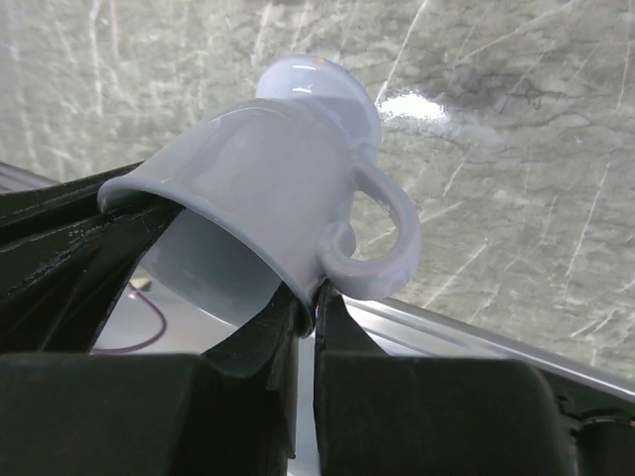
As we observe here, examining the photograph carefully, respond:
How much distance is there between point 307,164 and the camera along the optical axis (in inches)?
5.23

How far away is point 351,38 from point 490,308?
242mm

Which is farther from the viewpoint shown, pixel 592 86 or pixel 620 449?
pixel 620 449

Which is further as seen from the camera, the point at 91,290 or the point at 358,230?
the point at 358,230

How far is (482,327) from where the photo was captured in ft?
1.127

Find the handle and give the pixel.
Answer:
(382,248)

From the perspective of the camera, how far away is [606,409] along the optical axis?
315 mm

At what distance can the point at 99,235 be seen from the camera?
127 millimetres

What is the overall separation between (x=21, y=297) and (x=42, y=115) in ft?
1.627

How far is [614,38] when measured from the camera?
0.673ft

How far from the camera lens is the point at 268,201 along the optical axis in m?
0.116

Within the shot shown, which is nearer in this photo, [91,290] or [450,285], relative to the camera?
[91,290]

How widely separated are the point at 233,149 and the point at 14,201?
0.220 ft

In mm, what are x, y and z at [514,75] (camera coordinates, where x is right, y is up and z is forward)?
(115, 97, 235)

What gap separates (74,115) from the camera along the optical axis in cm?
45.9

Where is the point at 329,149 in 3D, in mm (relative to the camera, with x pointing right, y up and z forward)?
(2, 32, 144)

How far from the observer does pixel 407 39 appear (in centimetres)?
25.1

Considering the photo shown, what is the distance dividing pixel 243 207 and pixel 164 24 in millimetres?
305
